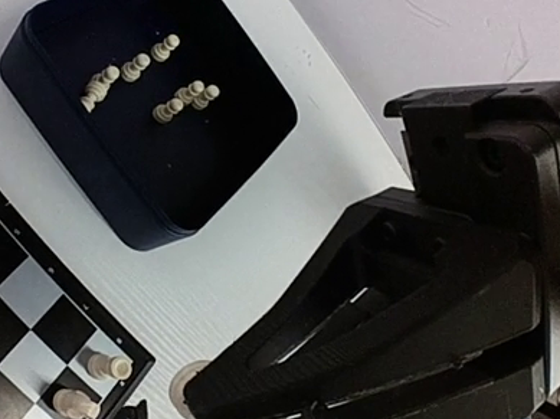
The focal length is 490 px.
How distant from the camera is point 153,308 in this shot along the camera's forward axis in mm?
339

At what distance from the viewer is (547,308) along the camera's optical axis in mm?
99

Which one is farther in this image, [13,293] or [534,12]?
[534,12]

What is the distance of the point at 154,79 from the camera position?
15.35 inches

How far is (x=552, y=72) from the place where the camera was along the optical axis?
1.747 ft

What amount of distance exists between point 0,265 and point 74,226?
6.6 centimetres

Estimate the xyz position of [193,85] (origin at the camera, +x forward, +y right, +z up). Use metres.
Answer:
(0.389, -0.070, 0.102)

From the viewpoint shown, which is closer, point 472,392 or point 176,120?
point 472,392

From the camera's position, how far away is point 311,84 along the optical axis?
1.830ft

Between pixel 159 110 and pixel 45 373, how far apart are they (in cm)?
22.0

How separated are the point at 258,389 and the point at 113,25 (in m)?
0.360

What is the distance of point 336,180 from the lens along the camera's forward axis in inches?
21.30

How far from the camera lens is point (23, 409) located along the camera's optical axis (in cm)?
23.9

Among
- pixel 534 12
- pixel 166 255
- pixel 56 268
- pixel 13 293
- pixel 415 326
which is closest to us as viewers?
pixel 415 326

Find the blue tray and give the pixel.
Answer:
[85,149]

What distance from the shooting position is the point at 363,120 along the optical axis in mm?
622

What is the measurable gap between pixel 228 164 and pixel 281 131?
0.054 meters

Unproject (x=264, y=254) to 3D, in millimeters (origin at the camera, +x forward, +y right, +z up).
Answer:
(433, -14, -39)
